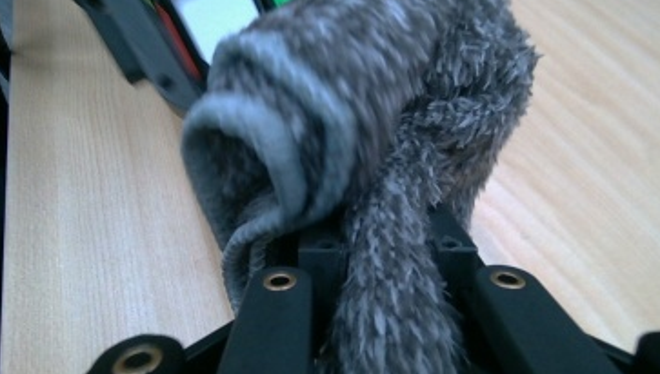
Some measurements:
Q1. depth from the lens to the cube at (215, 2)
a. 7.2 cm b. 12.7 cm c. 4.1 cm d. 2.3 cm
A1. b. 12.7 cm

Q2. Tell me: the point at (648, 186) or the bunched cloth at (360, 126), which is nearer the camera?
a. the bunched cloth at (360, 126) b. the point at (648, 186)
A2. a. the bunched cloth at (360, 126)

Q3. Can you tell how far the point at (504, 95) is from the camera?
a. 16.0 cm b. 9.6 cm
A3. b. 9.6 cm

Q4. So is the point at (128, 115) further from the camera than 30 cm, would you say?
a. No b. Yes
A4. a. No

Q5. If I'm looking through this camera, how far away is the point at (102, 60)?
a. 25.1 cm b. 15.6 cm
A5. a. 25.1 cm

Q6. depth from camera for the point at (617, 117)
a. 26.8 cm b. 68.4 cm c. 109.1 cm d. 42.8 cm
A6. a. 26.8 cm

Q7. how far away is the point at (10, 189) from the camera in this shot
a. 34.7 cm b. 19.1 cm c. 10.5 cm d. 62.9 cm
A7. b. 19.1 cm

